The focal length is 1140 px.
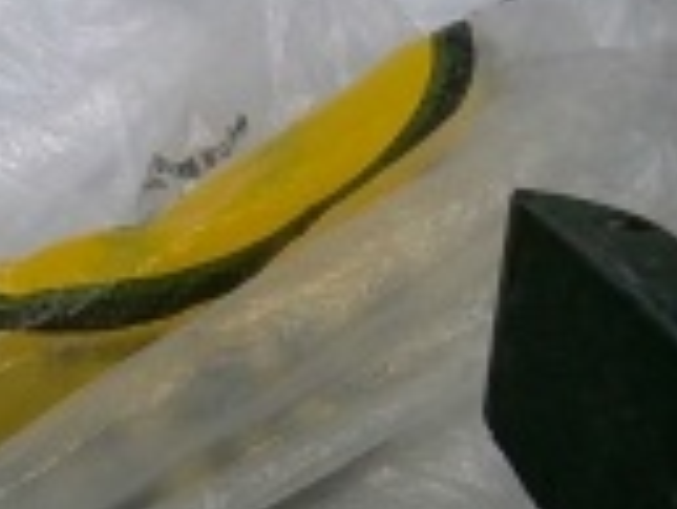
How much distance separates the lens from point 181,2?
0.209m

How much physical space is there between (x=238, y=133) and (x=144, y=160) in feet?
0.053

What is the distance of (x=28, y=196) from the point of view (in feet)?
0.570

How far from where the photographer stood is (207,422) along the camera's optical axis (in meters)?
0.138

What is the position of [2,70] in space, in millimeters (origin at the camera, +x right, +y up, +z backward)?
(-57, 31, -186)

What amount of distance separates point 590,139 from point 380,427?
57mm

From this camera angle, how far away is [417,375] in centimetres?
15.4

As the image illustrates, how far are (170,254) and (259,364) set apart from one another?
18 mm

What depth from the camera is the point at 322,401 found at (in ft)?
0.479

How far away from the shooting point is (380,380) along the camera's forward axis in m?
0.151

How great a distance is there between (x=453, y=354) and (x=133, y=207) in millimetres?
55

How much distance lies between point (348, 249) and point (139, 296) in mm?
29

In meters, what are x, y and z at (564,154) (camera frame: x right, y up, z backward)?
(0.031, 0.014, -0.173)

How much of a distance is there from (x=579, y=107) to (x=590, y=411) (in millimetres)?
91

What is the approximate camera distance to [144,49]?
201 millimetres

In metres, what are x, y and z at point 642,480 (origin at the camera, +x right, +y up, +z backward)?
(0.021, -0.017, -0.090)

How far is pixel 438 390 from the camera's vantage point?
0.155 m

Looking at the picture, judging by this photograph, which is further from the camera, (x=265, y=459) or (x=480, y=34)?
(x=480, y=34)

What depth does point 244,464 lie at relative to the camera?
0.139 m
